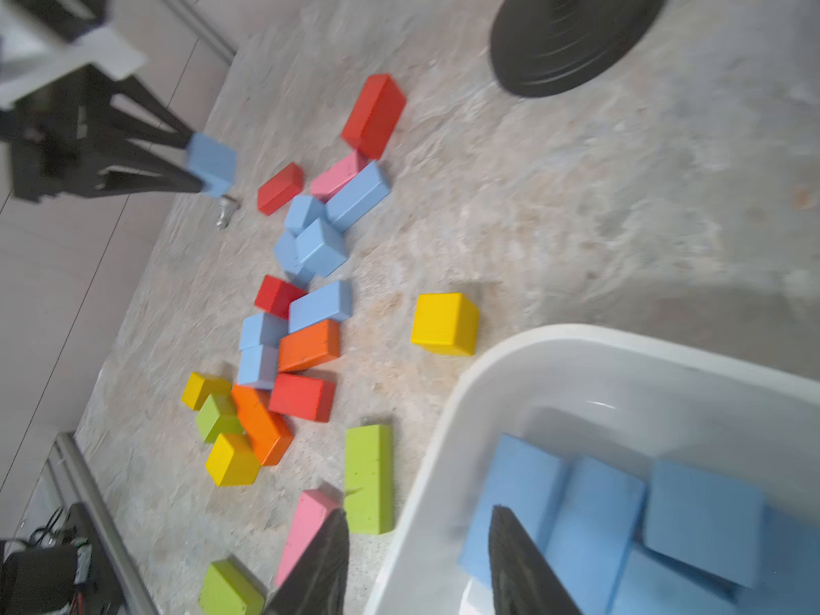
(1) Relative to the gripper, is the white tray at pixel 623,398 on the left side? Reply YES or NO.
Solution: NO
(2) Answer left or right: which side of the light blue block at pixel 527,472 is the hand on in the photo?
Solution: Left
(3) which direction does the blue cube at pixel 705,511 have to move sideways to be centered in the pic?
Solution: Left
